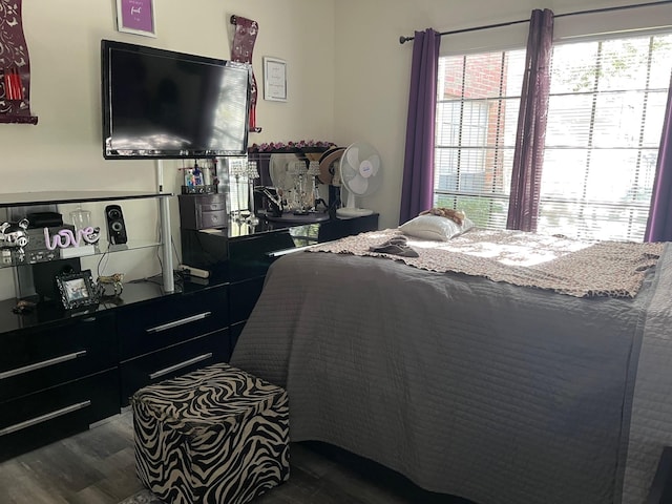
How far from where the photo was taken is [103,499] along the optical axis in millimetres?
2012

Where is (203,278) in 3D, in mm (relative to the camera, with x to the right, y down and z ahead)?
(-808, 163, 3143)

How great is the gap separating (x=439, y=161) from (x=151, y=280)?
2383 mm

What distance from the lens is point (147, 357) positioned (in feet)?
8.95

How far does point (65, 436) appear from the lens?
2.44 m

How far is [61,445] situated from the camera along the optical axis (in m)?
2.39

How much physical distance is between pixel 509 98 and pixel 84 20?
2.78 metres

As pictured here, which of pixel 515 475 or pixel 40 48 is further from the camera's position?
pixel 40 48

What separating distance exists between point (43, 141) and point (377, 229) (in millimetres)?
2560

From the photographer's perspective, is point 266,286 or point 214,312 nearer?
point 266,286

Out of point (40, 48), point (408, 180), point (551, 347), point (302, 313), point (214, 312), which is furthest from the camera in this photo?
point (408, 180)

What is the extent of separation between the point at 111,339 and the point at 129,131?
1.09m

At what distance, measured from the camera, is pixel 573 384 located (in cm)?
154

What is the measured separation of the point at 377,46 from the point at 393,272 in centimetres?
280

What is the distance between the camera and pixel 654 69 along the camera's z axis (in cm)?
318

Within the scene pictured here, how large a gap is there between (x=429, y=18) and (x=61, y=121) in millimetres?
2707

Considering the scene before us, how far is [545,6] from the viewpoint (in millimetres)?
3424

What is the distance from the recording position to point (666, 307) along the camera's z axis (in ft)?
5.19

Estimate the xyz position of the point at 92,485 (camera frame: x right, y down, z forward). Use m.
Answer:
(-0.99, 0.95, 2.10)

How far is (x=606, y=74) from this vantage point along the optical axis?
3355mm

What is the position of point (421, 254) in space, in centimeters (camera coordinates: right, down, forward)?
(40, 1, 240)

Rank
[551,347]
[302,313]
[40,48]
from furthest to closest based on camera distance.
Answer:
[40,48]
[302,313]
[551,347]

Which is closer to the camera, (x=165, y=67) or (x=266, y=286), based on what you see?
(x=266, y=286)
